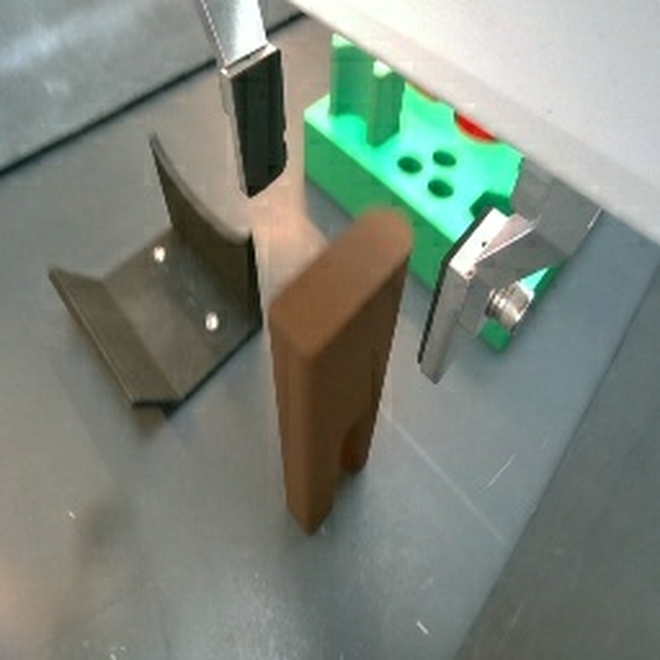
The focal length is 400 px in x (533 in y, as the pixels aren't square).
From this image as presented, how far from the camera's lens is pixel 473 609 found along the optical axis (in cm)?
23.3

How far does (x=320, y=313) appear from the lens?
0.137 m

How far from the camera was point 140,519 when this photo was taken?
252mm

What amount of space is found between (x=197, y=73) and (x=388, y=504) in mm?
449

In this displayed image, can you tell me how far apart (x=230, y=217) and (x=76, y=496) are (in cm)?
21.4

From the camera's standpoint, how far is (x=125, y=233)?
14.48 inches

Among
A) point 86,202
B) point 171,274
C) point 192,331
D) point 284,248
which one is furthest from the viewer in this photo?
point 86,202

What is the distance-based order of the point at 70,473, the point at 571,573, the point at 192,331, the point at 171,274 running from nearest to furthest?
the point at 571,573 → the point at 70,473 → the point at 192,331 → the point at 171,274

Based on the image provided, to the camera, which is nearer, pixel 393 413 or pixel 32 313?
pixel 393 413

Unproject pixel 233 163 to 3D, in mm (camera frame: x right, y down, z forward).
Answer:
(-93, -130, 417)

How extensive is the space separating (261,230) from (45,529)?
0.235 metres

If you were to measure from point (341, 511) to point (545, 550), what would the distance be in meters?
0.119

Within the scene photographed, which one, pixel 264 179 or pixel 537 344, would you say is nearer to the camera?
pixel 264 179

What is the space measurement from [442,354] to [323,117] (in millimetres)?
285

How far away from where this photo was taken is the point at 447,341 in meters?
0.127

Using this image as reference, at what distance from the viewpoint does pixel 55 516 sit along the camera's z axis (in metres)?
0.251

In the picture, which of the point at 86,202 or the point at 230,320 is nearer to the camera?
the point at 230,320

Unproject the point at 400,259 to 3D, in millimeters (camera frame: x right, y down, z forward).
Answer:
(29, -20, 150)

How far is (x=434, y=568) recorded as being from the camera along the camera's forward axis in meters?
0.242

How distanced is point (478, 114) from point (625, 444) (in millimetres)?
248

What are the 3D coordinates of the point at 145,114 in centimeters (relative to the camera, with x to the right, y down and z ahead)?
(-20.1, -18.4, 45.5)

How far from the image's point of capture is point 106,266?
34.9 centimetres

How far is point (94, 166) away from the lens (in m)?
0.412
